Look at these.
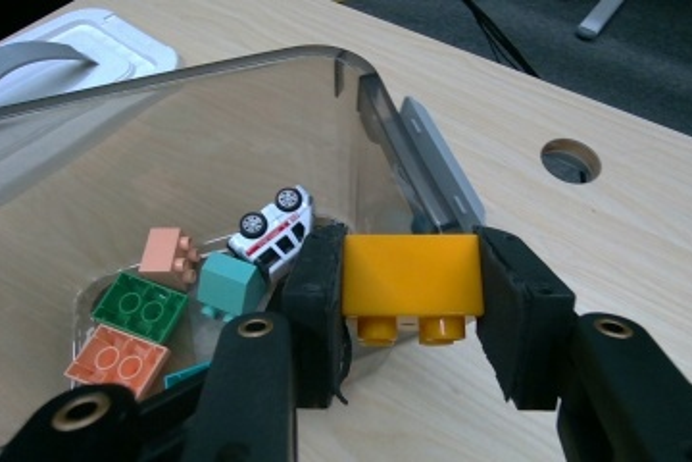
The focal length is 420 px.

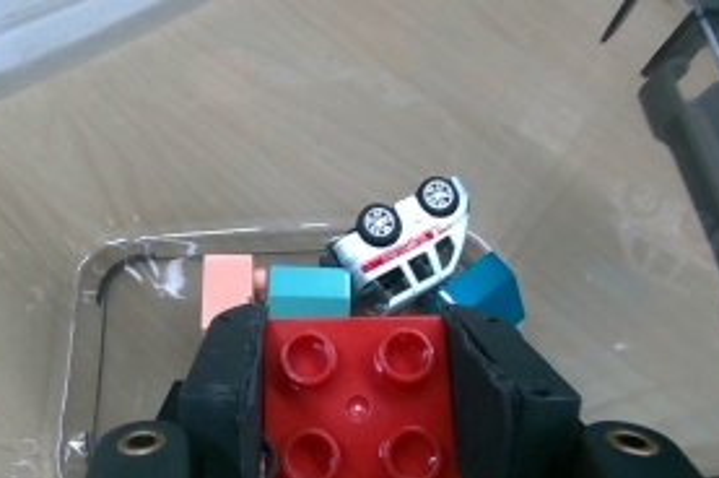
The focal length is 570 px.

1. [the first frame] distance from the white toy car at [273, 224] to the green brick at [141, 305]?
3.7 inches.
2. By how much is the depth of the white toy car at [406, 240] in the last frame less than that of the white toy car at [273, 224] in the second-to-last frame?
1.7 inches.
